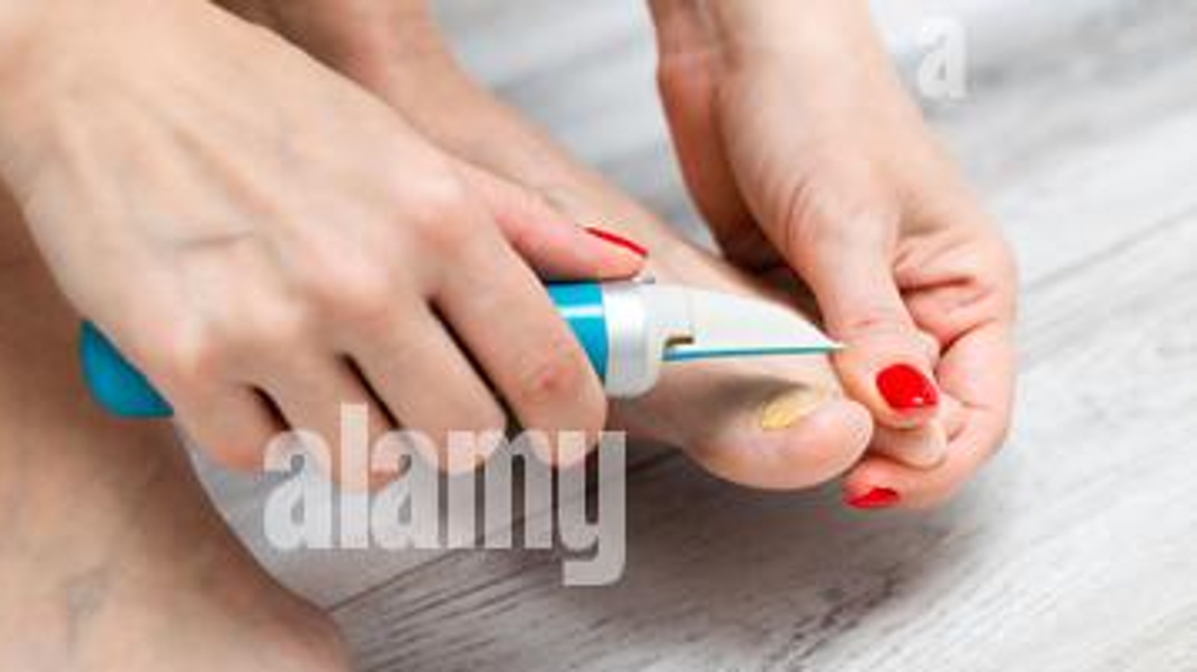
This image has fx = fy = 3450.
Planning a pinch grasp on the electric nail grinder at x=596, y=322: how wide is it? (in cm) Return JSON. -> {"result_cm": 2.7}
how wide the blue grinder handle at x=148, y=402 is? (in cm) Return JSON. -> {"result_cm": 2.4}
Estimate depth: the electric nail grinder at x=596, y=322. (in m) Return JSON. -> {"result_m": 0.740}
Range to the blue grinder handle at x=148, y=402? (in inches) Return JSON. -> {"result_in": 29.1}
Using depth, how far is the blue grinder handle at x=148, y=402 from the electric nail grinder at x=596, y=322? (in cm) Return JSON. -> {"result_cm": 9.8}
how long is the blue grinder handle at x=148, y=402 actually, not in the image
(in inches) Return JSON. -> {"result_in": 4.4}
